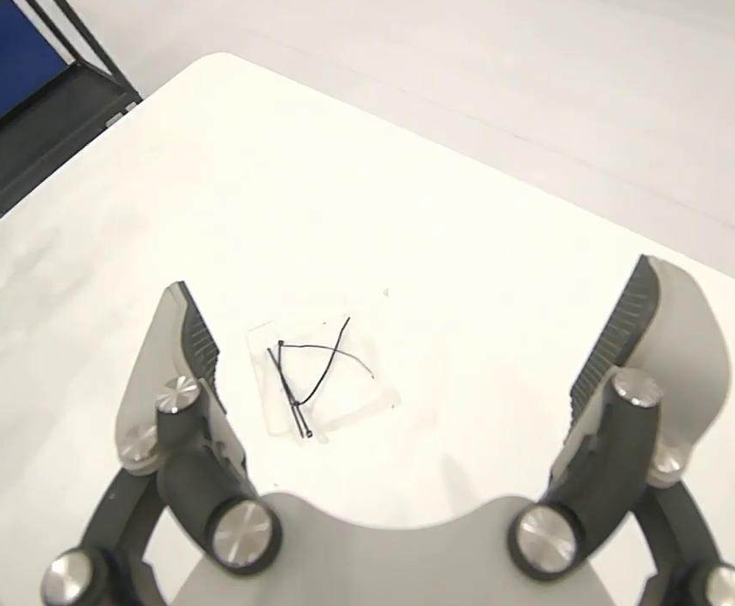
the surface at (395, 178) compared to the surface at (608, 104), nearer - The surface at (395, 178)
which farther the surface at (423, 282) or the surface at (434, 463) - The surface at (423, 282)
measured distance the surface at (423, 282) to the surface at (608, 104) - 1327 millimeters
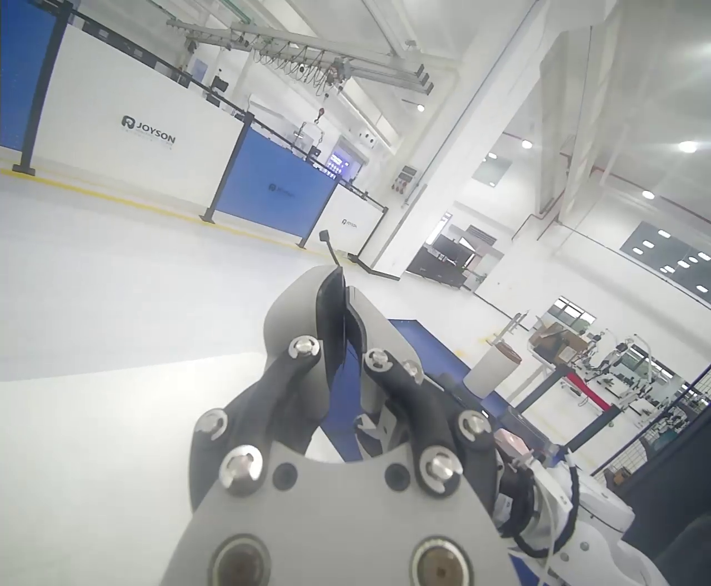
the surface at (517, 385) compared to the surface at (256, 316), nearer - The surface at (256, 316)
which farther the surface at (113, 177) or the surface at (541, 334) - The surface at (541, 334)
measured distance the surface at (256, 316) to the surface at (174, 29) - 7398 millimeters
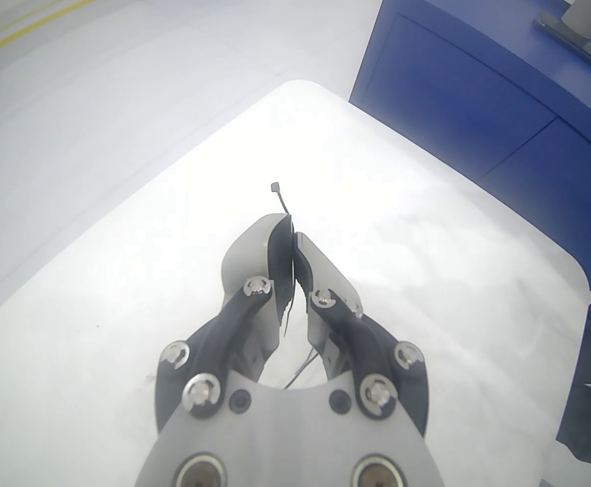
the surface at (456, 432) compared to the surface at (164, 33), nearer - The surface at (456, 432)
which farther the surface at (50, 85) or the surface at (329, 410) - The surface at (50, 85)
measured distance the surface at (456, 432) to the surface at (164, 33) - 2295 millimeters
